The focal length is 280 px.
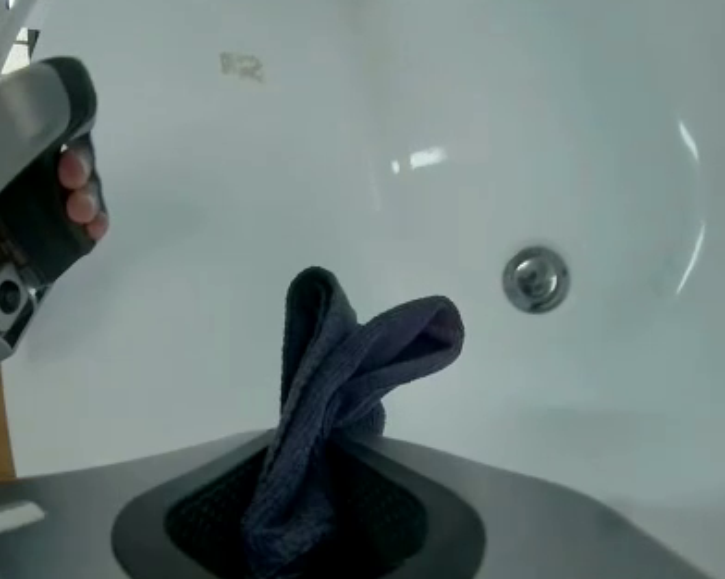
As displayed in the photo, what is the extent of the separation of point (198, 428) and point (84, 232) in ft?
0.581

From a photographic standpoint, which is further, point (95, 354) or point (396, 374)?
point (95, 354)

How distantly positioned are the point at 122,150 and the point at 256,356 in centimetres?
23.7

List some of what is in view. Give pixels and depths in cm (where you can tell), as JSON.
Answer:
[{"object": "dark cloth", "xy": [344, 356], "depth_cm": 10.1}, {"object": "bathtub", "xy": [552, 49]}]

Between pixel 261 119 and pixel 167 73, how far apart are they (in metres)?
0.122

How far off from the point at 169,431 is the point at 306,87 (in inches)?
16.70

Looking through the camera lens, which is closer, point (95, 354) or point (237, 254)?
point (95, 354)

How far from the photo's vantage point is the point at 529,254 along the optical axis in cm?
28.2

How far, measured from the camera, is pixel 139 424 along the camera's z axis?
0.548 ft

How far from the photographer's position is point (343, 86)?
0.355 meters

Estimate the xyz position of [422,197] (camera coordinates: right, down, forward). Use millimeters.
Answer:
(76, -114, 341)

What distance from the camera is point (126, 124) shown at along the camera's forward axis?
0.621ft

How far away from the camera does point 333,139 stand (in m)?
0.335

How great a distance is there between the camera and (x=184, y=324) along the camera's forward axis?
20.7 cm

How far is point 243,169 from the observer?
0.261 metres

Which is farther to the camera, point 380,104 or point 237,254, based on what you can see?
point 380,104

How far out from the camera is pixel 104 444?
14.5 centimetres

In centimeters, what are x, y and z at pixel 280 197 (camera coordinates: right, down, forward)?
(-8.6, -10.0, 28.2)
